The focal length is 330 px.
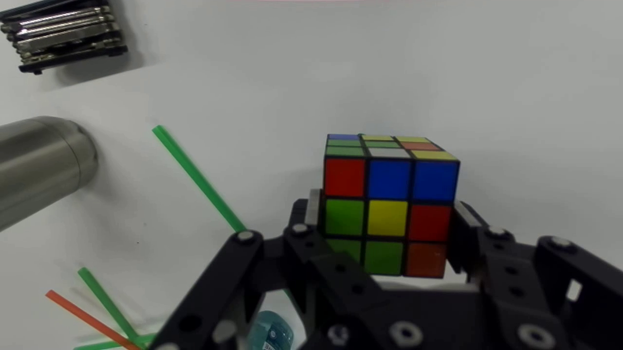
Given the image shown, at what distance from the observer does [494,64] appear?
214 millimetres

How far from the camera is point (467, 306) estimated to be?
3.39 inches

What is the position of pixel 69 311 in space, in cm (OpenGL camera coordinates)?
(-26.6, -15.4, -37.4)

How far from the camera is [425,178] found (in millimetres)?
143

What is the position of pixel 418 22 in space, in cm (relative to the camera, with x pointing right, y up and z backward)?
(7.1, 9.7, -21.3)

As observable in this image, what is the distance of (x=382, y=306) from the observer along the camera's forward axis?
8.0cm

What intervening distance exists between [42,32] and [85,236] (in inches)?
8.35

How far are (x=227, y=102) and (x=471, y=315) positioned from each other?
225 millimetres

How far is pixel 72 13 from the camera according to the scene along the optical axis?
230 mm

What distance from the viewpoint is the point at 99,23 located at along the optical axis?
0.767 feet

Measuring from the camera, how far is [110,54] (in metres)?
0.24

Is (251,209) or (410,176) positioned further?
(251,209)

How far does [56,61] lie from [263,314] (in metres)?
0.28

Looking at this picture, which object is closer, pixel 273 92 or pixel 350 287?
pixel 350 287

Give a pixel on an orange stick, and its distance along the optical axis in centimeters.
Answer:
(90, 318), 37.7 centimeters

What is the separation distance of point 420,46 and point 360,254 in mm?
146

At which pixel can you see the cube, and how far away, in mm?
[388,217], 149 mm

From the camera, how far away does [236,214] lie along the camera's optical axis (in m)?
0.30
